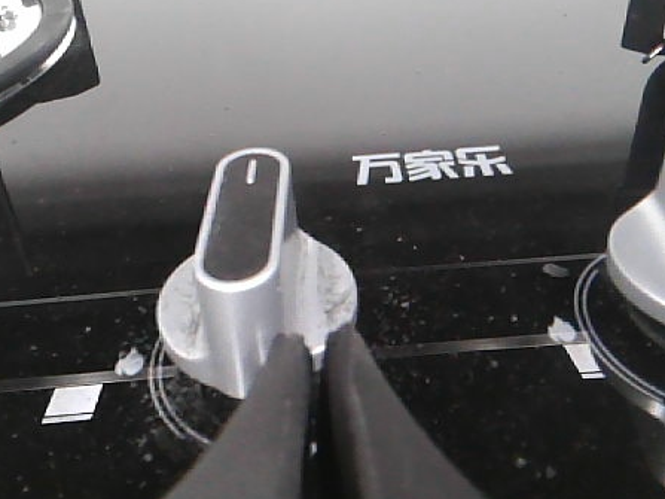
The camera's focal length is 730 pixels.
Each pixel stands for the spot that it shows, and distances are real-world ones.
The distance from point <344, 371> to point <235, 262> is 4 cm.
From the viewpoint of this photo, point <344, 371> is 10 cm away.
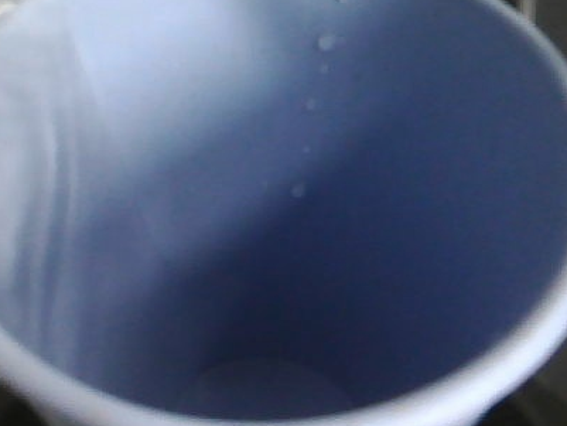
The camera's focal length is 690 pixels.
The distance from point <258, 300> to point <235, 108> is 6 cm.
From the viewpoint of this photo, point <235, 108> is 14 cm away.
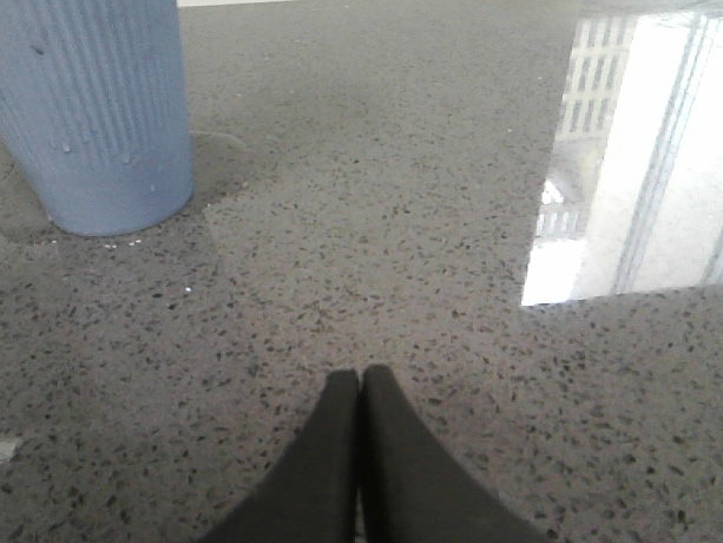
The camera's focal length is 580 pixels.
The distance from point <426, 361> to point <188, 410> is 7 cm.
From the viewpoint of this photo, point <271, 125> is 30 cm away.
